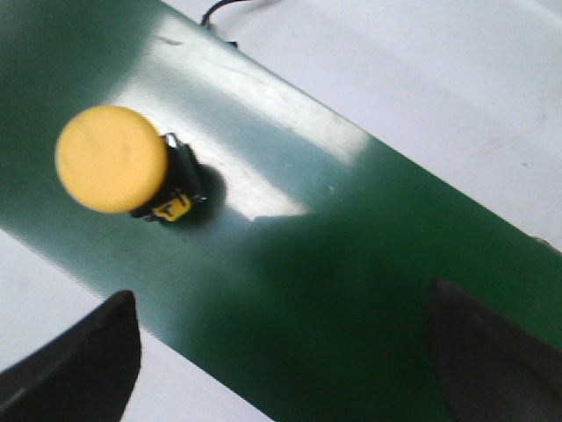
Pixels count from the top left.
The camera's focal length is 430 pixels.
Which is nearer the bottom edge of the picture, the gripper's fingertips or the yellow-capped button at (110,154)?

The gripper's fingertips are closer to the bottom edge than the yellow-capped button at (110,154).

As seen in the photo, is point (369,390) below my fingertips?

Yes.

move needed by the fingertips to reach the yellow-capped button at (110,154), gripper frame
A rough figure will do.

Travel 59 mm left, 35 mm up and 41 mm forward.

